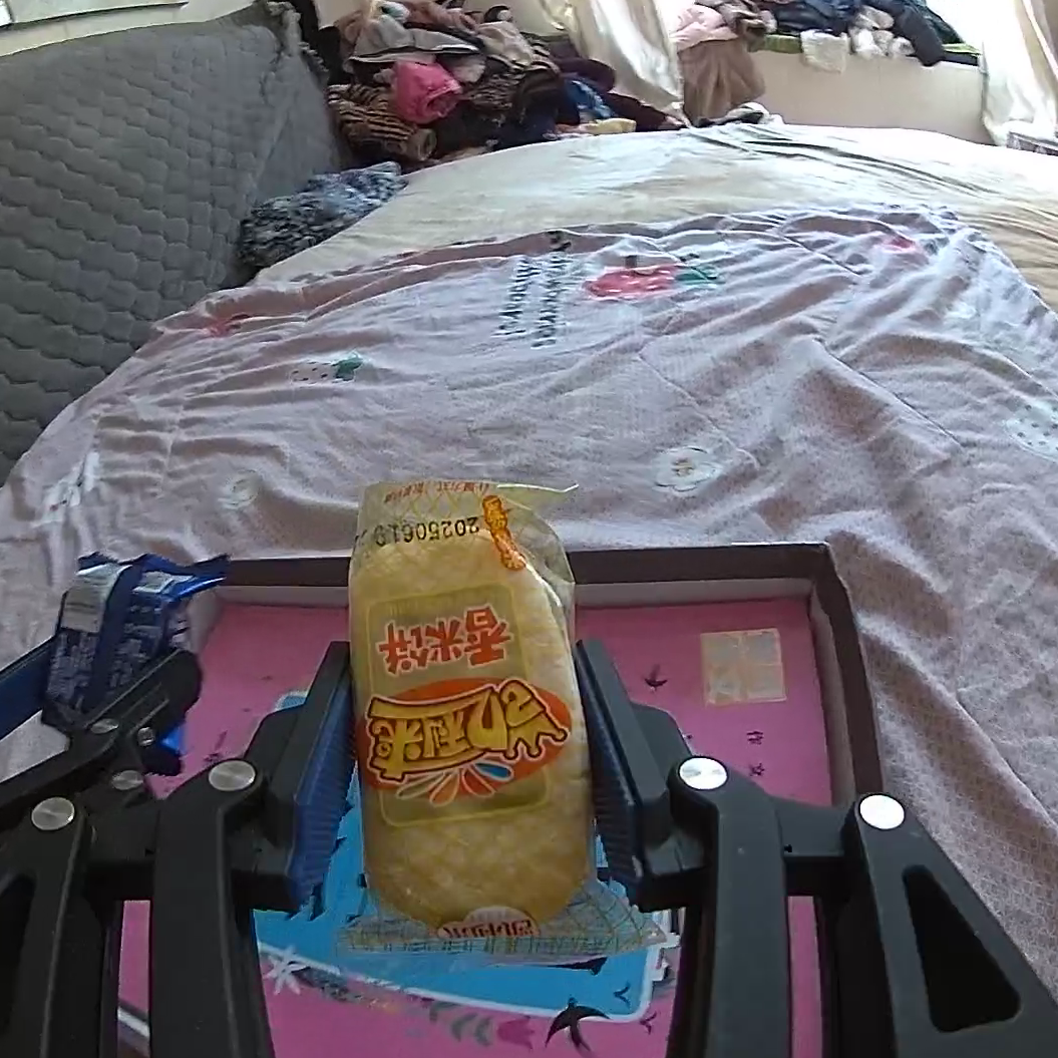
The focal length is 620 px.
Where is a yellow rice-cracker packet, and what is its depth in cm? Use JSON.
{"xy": [461, 592], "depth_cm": 11.0}
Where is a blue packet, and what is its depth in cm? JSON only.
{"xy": [121, 614], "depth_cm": 16.9}
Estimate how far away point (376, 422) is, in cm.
40.1
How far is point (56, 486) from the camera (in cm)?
48.0
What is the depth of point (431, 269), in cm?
60.8
